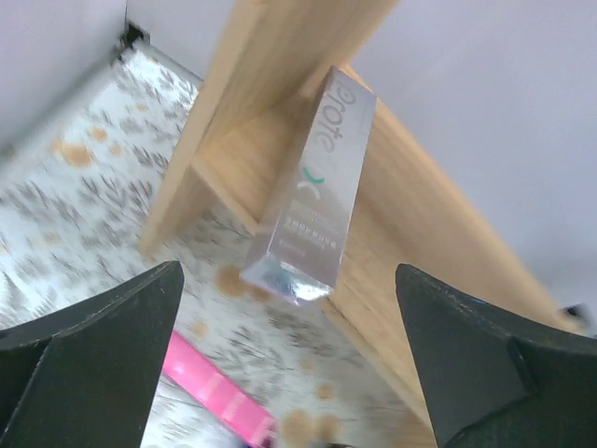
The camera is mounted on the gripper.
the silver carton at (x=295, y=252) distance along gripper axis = 1.2 inches
